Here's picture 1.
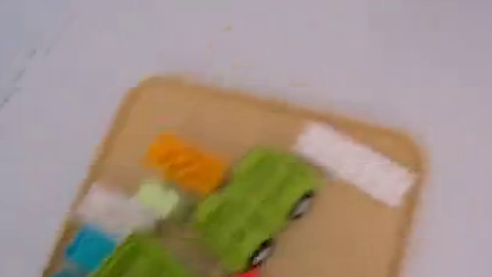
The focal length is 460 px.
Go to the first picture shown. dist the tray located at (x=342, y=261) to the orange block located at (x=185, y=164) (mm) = 145
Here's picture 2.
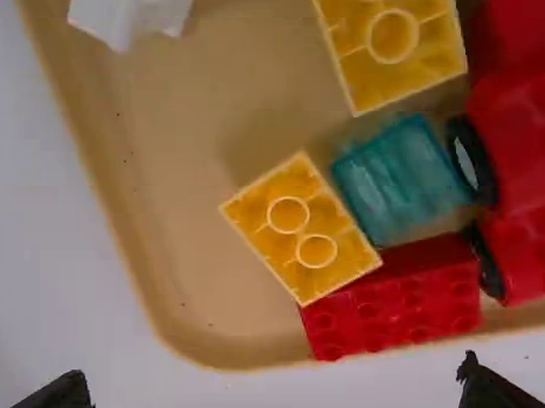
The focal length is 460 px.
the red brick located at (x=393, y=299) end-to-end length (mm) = 63
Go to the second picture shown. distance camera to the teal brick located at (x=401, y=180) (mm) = 146
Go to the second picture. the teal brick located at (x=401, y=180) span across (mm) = 34
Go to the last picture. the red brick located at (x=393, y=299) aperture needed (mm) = 35
